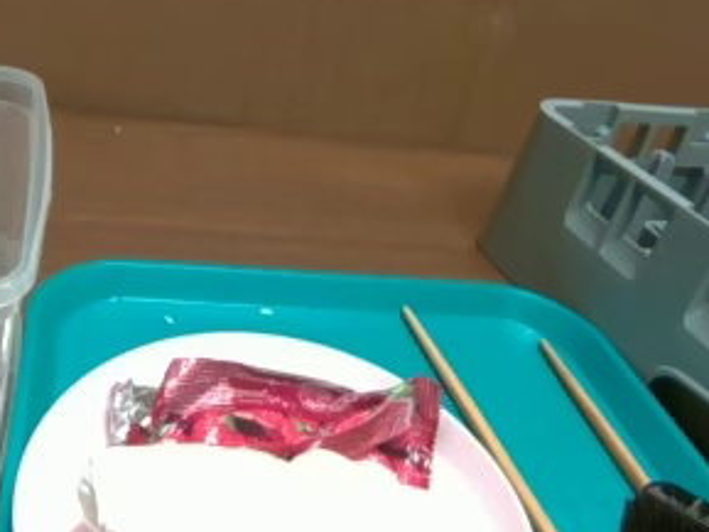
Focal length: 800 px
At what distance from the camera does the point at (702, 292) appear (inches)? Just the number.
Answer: 16.2
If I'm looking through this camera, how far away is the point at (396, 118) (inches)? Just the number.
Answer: 25.8
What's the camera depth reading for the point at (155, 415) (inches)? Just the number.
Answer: 11.1
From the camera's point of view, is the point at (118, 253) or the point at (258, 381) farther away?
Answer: point at (118, 253)
